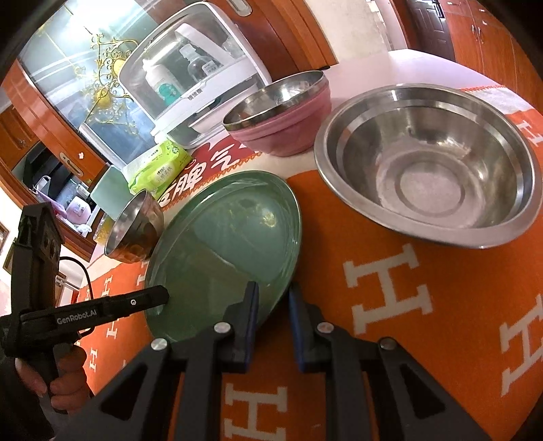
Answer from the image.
Depth reading at the surface at (423, 223), in cm? Answer in a sentence.
I'd say 6.3 cm.

Give me the range from the camera to the surface at (187, 294). (Unit: cm) Tell me briefly.
16.1 cm from the camera.

what is distance of the pink bowl near (285, 119) to the camera
(Unit: cm) Tell me briefly.
Close to 15.3 cm.

How far does the wide steel basin near (431, 163) lie from the point of view of this shot, in cm? Tell me briefly.
Roughly 12.1 cm from the viewpoint.

Find which of the surface at (248, 65) and the surface at (112, 298) lies farther from the camera. Answer in a sentence.
That's the surface at (248, 65).

